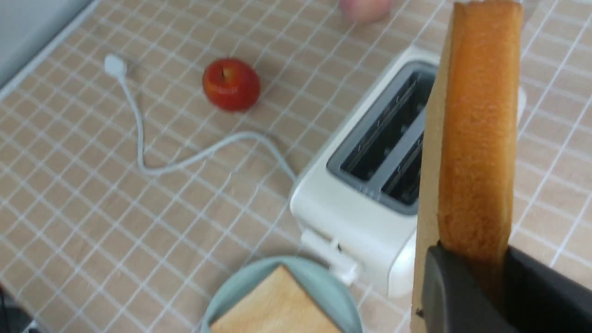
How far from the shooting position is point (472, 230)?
96 mm

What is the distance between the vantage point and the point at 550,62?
0.549 metres

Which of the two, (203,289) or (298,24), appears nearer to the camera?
(203,289)

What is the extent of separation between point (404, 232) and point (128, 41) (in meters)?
0.650

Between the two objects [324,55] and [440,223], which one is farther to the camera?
[324,55]

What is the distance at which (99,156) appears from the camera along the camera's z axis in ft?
2.160

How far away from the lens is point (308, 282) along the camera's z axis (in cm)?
49.1

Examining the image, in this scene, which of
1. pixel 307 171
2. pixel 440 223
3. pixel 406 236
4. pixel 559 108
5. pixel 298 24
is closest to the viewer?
pixel 440 223

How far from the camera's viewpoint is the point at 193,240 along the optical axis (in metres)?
0.559

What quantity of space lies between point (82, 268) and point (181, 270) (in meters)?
0.151

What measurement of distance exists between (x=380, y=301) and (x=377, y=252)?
162mm

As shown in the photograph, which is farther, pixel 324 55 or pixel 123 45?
pixel 123 45

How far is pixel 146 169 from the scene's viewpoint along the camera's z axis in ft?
2.044

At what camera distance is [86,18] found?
816 mm

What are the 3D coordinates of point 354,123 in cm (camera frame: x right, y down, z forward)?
(4.6, -4.6, 38.4)

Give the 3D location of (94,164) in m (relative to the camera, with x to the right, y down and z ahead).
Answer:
(-0.326, -0.014, 0.653)

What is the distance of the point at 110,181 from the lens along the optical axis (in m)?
0.633

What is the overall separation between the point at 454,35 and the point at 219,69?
0.511 metres

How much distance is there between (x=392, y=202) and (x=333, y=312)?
18.6cm

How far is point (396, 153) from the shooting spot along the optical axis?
1.202 feet

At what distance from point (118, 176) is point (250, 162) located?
21.0 cm

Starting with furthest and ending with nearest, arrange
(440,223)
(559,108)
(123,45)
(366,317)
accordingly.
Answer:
(123,45) > (559,108) > (366,317) > (440,223)

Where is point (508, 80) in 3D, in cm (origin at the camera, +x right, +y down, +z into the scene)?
(4.7, -2.2, 9.8)
